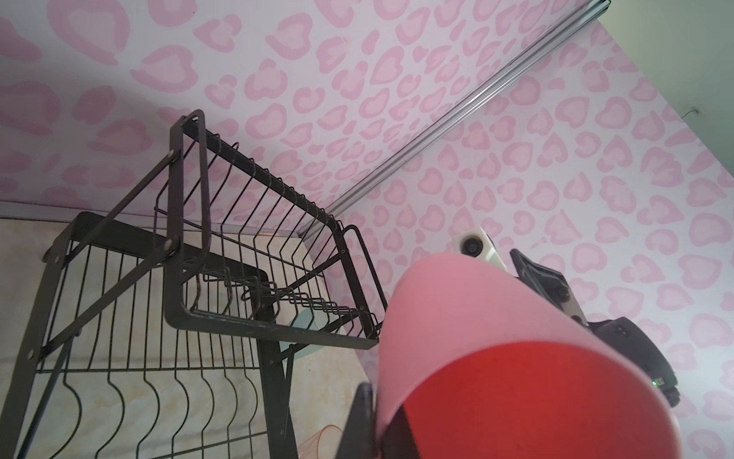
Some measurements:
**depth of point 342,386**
67.5 centimeters

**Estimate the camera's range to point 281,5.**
35.5 centimeters

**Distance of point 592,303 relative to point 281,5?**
82.7 centimeters

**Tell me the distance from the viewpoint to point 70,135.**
34.8 centimeters

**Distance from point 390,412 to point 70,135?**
46.6 centimeters

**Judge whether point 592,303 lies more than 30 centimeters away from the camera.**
yes

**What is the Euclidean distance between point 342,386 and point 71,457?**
47.9 centimeters

